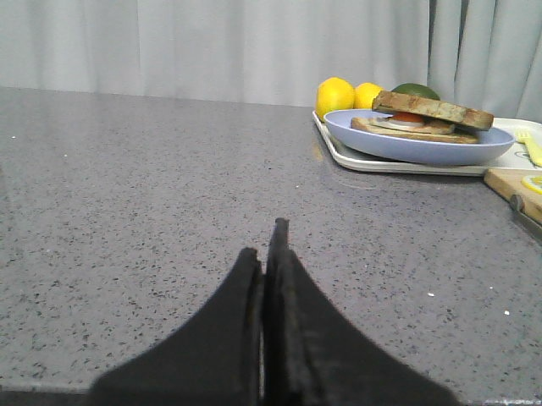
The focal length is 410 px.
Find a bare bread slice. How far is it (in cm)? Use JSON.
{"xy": [388, 101], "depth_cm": 49.3}
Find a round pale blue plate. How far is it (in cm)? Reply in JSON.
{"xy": [401, 148], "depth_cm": 43.2}
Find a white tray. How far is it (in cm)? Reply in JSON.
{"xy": [347, 156], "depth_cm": 49.2}
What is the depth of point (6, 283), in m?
0.250
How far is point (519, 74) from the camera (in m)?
0.771
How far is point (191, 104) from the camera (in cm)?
73.5
